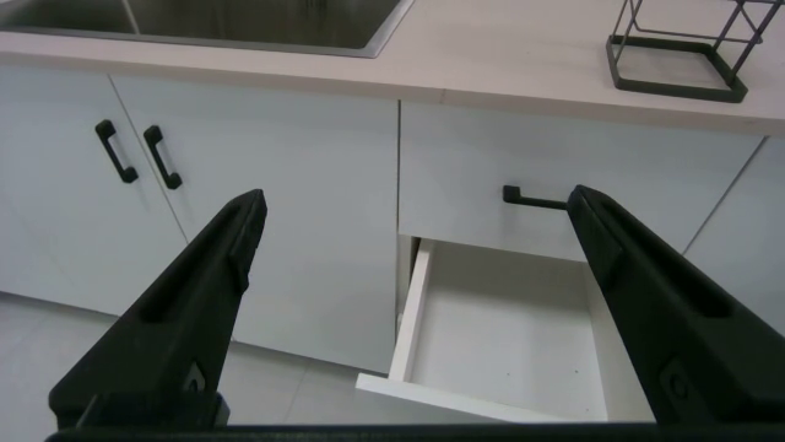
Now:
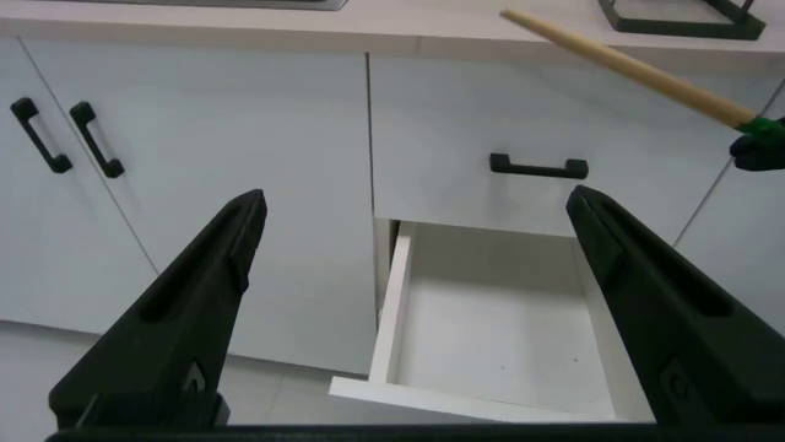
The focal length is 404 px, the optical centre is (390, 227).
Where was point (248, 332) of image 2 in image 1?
[272, 326]
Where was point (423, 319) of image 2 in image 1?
[438, 326]
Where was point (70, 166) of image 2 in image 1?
[136, 177]
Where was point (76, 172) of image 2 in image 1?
[141, 182]
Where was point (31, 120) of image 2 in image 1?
[110, 139]
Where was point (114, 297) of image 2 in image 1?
hidden
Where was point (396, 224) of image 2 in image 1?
[417, 240]
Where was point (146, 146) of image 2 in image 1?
[204, 164]
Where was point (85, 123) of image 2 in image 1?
[154, 143]
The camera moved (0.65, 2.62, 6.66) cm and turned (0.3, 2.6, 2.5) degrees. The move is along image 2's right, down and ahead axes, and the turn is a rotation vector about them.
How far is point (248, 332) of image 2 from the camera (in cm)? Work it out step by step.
Same point in image 1: (272, 326)
Lens distortion: small
Corrected for the turn = (272, 326) rotated by (-0.3, -2.6, -2.5) degrees = (256, 335)
Disparity in x = 256 - 248 = 8 px, too small to triangulate
Depth by eye ≈ 76.5 cm
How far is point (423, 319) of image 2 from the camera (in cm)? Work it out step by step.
Same point in image 1: (438, 326)
Lens distortion: small
Corrected for the turn = (438, 326) rotated by (-0.3, -2.6, -2.5) degrees = (424, 326)
Disparity in y = 326 - 319 = 7 px, too small to triangulate
Depth by eye ≈ 62.7 cm
